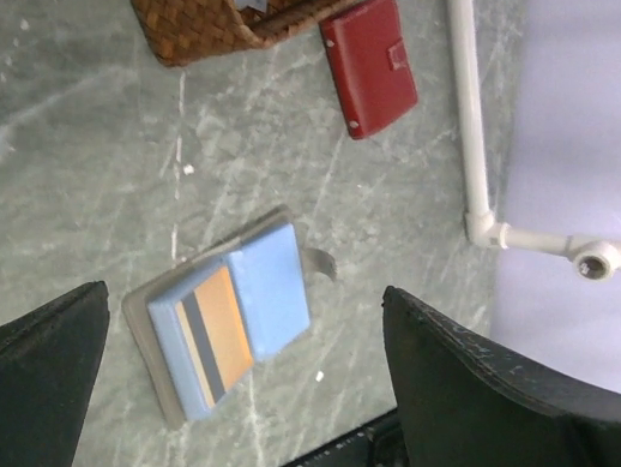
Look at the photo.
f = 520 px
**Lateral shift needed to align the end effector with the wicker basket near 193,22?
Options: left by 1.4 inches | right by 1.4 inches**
left by 1.4 inches

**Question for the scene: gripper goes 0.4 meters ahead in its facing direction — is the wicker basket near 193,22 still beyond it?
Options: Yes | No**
No

